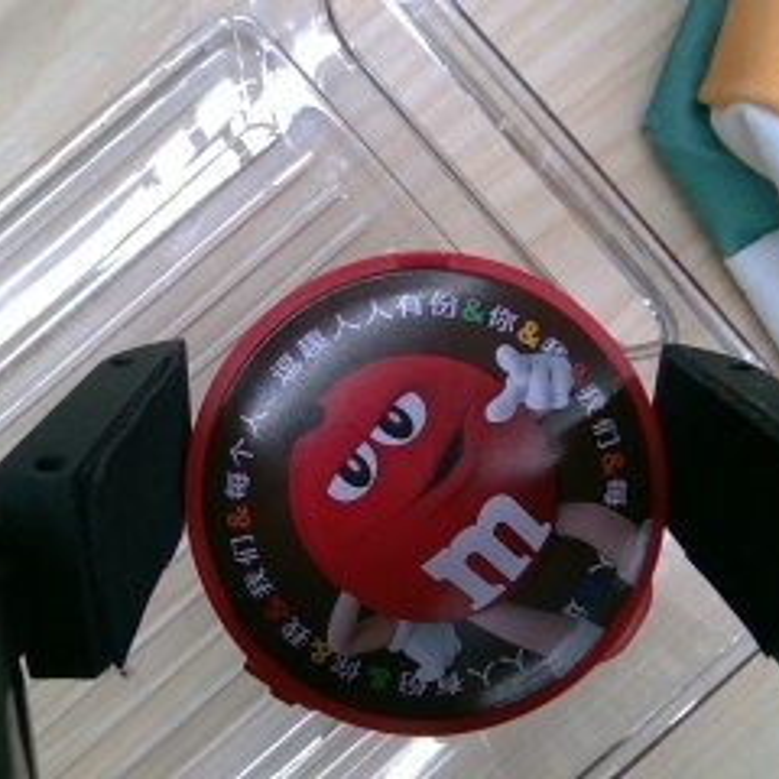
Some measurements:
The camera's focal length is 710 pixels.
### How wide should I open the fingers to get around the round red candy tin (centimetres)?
Around 5.5 centimetres, I'd say.

